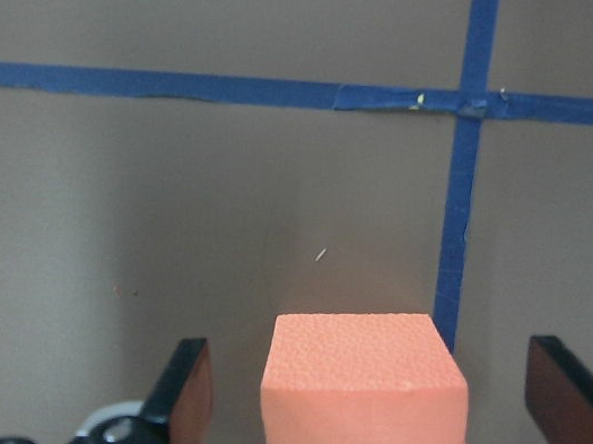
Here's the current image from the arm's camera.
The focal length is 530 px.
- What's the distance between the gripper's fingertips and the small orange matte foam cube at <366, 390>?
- Approximately 0.012 m.
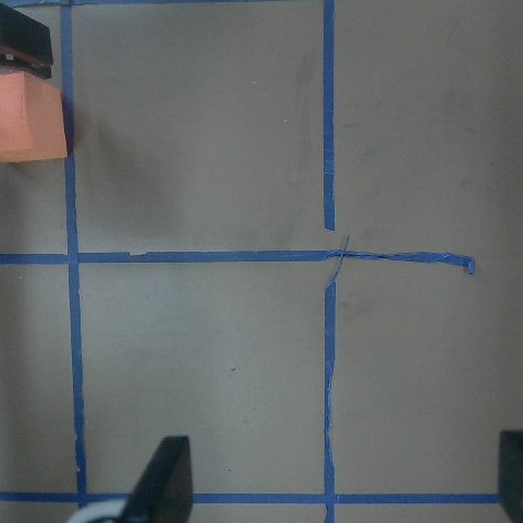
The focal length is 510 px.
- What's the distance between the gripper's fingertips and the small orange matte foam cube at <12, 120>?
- Approximately 0.398 m.
